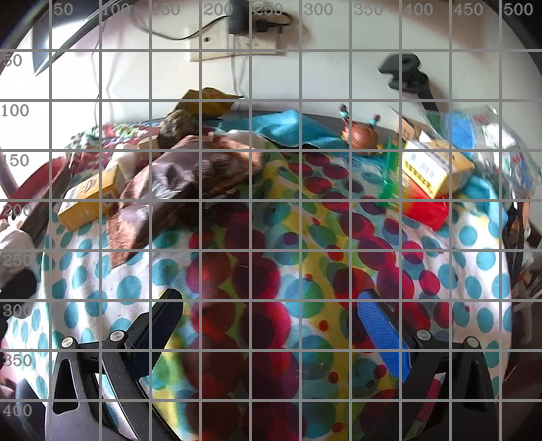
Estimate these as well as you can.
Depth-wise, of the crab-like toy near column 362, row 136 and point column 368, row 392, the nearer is point column 368, row 392.
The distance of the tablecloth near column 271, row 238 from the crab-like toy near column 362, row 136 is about 17.8 centimeters.
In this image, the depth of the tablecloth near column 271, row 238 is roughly 14.7 centimeters.
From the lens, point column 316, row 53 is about 26.0 centimeters away.
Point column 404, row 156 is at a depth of 16.0 centimeters.
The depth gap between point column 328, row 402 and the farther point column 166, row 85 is 24.8 centimeters.
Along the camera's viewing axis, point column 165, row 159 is 13.6 centimeters out.
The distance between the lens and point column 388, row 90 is 28.2 centimeters.
